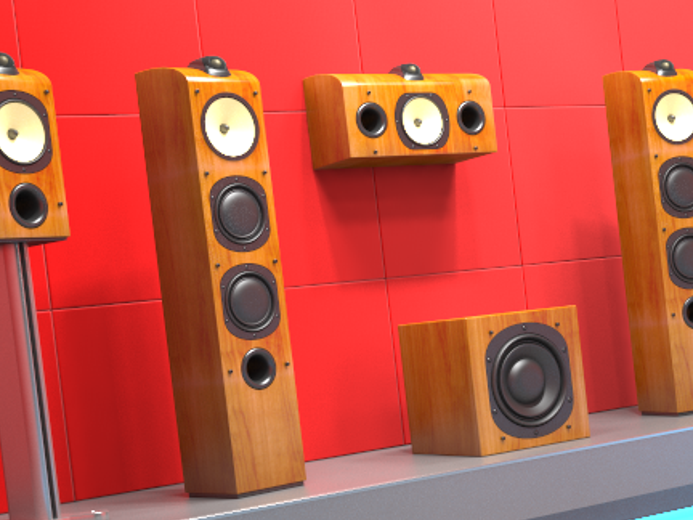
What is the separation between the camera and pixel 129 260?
3.87 meters

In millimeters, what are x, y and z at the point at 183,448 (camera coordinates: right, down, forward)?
(-396, 462, 3507)

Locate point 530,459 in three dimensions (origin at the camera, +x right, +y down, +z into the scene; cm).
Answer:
(45, 49, 347)

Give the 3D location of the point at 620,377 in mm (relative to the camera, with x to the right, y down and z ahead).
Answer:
(902, 387, 4624)

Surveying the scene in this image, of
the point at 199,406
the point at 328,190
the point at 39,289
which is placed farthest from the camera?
the point at 328,190

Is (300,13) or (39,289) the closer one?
(39,289)

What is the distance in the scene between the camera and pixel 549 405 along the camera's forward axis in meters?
3.73

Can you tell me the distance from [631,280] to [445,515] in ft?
4.09

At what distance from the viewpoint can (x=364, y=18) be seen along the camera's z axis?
4289mm

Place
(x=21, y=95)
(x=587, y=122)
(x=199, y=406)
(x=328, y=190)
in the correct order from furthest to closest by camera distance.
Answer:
(x=587, y=122) → (x=328, y=190) → (x=199, y=406) → (x=21, y=95)

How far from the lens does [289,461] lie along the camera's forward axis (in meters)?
3.44

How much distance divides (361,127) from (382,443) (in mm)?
930

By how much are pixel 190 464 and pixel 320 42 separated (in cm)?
137

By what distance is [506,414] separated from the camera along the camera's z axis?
366 cm

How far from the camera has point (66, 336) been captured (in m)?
3.77

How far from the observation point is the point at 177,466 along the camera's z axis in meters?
3.87

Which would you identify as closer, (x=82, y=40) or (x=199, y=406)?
(x=199, y=406)

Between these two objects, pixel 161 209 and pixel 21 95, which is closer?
pixel 21 95

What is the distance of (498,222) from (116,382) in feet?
4.36

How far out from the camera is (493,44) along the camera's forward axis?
14.8 feet

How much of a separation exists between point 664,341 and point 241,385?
54.7 inches

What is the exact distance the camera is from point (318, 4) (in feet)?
13.8

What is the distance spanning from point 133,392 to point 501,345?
38.9 inches
